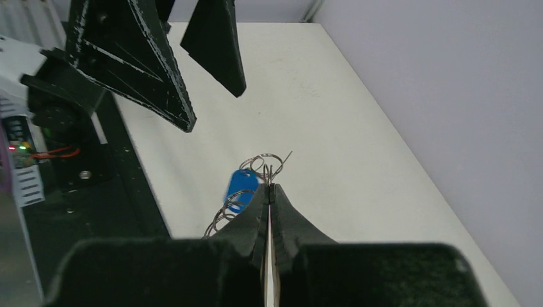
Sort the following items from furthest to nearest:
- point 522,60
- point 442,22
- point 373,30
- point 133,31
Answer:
point 373,30 → point 442,22 → point 522,60 → point 133,31

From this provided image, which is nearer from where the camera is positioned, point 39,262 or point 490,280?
point 39,262

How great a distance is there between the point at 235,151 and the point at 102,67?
382 mm

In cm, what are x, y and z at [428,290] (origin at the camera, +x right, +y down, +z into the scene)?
(1.7, 1.4, 2.9)

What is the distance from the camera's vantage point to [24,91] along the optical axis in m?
0.33

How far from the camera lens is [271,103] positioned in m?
0.67

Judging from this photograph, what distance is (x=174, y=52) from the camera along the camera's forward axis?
62.0 cm

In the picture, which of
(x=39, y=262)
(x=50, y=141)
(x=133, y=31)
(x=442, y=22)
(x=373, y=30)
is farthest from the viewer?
(x=373, y=30)

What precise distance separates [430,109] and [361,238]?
0.42 meters

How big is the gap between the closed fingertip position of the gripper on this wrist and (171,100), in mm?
92

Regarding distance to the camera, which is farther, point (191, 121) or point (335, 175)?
point (335, 175)

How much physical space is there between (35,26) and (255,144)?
46.8 centimetres

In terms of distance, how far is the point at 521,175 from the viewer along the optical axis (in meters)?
0.63

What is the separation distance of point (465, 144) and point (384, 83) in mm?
276

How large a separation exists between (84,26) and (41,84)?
0.24m

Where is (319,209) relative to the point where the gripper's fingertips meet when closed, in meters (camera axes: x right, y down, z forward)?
(0.101, 0.094, 0.427)

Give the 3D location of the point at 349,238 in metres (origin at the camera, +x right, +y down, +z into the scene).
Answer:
(0.160, 0.172, 0.571)

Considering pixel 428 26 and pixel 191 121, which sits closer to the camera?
pixel 191 121

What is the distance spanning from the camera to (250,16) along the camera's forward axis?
0.83m

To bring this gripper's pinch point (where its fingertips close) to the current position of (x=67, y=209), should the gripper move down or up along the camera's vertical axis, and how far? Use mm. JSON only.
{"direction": "down", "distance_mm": 59}

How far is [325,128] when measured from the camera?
70.2 centimetres

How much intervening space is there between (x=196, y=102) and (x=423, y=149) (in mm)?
636

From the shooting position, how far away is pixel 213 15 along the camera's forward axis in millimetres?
237

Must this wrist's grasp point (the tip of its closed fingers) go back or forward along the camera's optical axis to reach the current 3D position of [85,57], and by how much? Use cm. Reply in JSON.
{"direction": "forward", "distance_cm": 2.4}

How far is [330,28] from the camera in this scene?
92.4 centimetres

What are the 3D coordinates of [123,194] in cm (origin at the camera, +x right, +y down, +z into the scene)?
(-23.5, 6.0, 43.4)

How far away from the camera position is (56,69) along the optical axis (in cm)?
34.6
